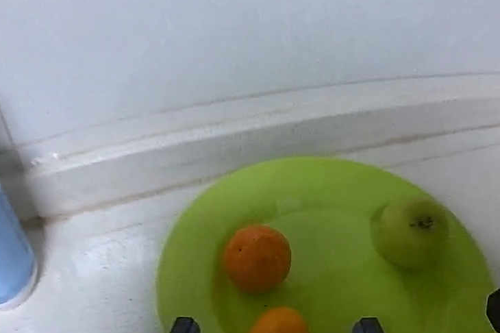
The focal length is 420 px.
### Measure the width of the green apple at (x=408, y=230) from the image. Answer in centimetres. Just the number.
5.0

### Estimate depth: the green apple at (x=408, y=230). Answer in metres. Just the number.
0.254

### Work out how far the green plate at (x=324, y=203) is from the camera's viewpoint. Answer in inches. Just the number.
12.4

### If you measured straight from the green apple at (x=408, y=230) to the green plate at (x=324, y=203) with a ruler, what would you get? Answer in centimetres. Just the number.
7.9

